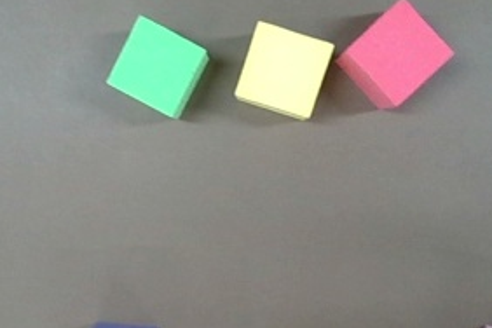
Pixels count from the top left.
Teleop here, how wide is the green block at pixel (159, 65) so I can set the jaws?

roughly 6.4 cm

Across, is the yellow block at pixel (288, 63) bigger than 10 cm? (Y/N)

N

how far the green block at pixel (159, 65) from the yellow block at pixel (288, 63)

roughly 10.3 cm

